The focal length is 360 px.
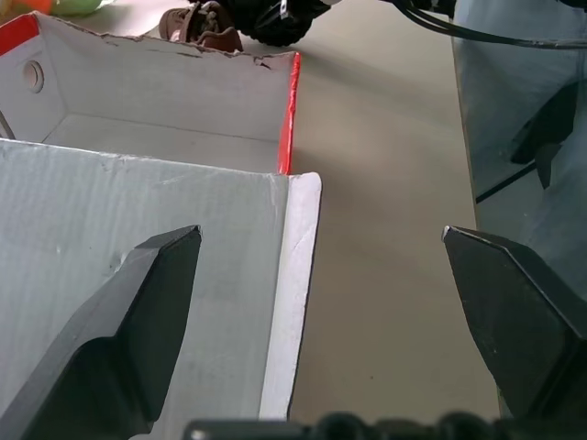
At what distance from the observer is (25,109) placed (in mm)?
243

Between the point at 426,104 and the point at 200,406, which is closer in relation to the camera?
the point at 200,406

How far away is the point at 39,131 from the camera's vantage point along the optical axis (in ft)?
0.86

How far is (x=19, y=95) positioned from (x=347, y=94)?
10.65 inches

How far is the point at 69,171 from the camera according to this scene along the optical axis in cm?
14.8

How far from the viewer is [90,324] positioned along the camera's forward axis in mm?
62

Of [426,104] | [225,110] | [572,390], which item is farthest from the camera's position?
[426,104]

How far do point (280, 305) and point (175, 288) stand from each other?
0.06 metres

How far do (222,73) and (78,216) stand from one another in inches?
6.04

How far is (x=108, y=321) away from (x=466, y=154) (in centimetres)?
34.0

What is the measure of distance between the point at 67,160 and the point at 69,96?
166 millimetres

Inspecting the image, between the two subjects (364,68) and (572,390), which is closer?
(572,390)

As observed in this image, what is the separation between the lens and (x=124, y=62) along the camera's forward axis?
0.25 meters

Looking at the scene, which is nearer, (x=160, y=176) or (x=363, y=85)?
(x=160, y=176)

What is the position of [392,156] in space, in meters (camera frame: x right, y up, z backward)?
(0.085, 0.057, -0.312)

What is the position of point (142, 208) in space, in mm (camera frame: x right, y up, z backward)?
(-61, 6, -148)

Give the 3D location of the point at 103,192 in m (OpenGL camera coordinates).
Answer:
(-0.077, 0.012, -0.147)

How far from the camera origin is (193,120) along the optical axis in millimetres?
283

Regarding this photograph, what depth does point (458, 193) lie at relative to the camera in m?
0.29

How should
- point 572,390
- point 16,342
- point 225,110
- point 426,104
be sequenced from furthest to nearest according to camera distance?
point 426,104 → point 225,110 → point 16,342 → point 572,390

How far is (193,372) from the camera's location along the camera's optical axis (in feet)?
0.44

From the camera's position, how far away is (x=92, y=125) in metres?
0.28

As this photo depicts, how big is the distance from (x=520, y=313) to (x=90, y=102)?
1.010 feet
